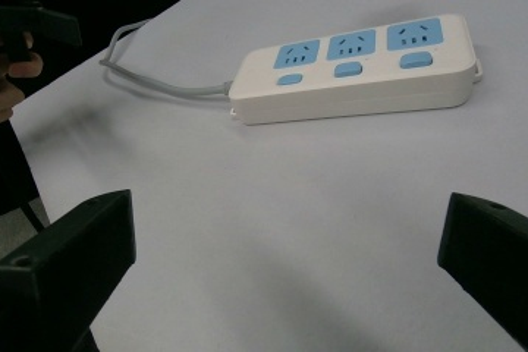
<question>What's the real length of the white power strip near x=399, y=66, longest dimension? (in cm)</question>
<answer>15.6</answer>
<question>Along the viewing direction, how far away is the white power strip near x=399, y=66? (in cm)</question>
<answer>19.7</answer>
